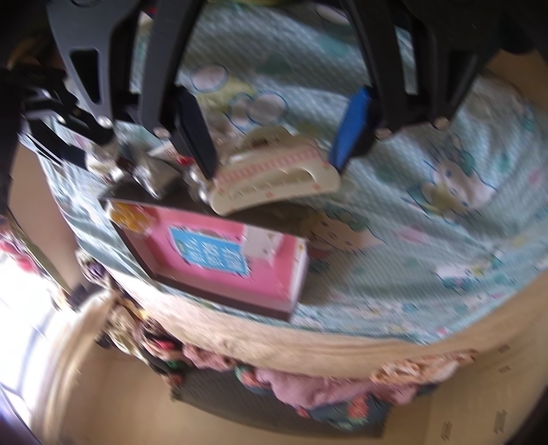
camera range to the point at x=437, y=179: 138 mm
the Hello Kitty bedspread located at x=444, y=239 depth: 169 mm
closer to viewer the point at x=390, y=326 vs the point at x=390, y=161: the point at x=390, y=161
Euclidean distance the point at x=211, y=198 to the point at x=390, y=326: 422 mm
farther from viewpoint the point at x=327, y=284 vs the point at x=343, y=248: the point at x=327, y=284
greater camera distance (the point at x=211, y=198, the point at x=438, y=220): the point at x=438, y=220
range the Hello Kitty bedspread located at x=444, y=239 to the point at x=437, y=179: 73 mm
